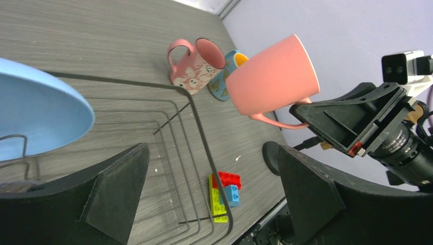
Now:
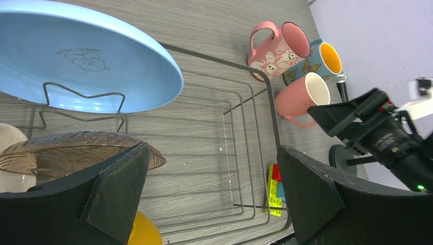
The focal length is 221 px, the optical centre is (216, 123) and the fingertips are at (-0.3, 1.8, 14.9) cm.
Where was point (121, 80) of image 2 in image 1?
[20, 120]
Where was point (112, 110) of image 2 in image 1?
[16, 155]
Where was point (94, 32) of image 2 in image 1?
out of view
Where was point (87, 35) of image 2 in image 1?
out of view
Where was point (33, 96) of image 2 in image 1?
out of view
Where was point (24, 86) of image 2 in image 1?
out of view
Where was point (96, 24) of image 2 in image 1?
out of view
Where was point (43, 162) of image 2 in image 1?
out of view
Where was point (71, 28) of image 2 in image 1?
out of view
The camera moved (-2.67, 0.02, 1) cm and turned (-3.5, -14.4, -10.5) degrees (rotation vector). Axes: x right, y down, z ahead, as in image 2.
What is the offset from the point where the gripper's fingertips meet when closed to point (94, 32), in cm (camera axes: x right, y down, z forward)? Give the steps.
Same point in image 1: out of view, so can't triangulate
Depth by eye: about 19.8 cm
Right of the camera = (x - centre x) * depth / focal length = (94 - 216) * 19.8 / 221 = -10.9 cm
Down from the camera = (y - centre y) * depth / focal length = (32 - 123) * 19.8 / 221 = -8.2 cm
From the fingertips = (right, down, depth) - fingertips = (-10.9, -8.2, 19.8) - (-0.3, 1.8, 14.9) = (-10.6, -10.0, 4.9) cm
Is that point where the fingertips would close? no
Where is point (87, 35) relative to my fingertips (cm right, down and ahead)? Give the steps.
Same point in image 1: out of view, so can't triangulate
Depth by eye: about 20.1 cm
Right of the camera: about -11.9 cm
Down from the camera: about -8.0 cm
From the fingertips = (right, down, depth) - fingertips = (-11.9, -8.0, 20.1) - (-0.3, 1.8, 14.9) = (-11.6, -9.8, 5.2) cm
Is that point where the fingertips would close? no
